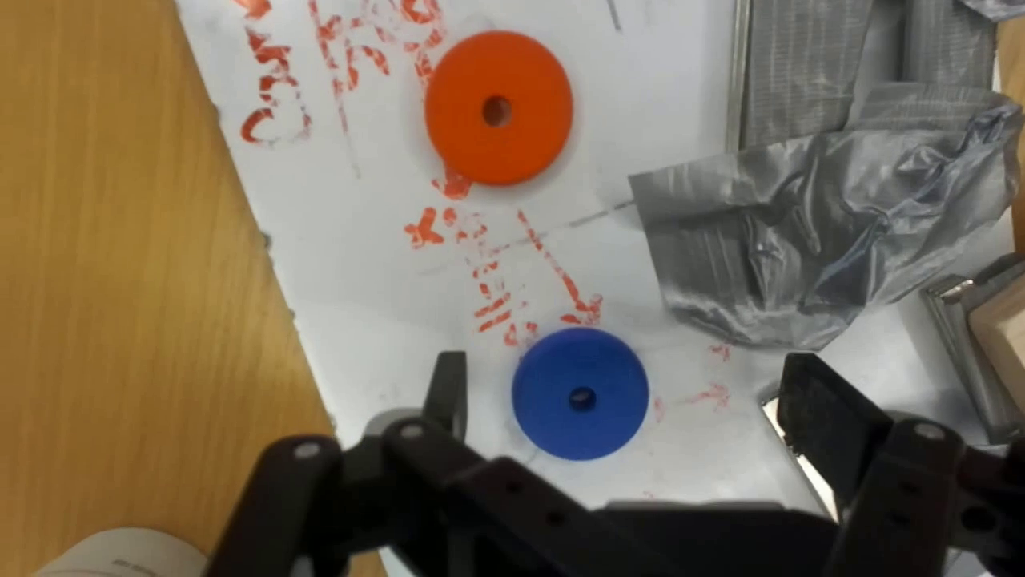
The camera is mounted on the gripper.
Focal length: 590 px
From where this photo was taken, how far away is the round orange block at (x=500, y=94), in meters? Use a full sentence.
From the lens, the round orange block at (x=500, y=94) is about 0.143 m away.
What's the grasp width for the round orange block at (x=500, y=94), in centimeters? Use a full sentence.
The round orange block at (x=500, y=94) has a width of 3.6 cm.
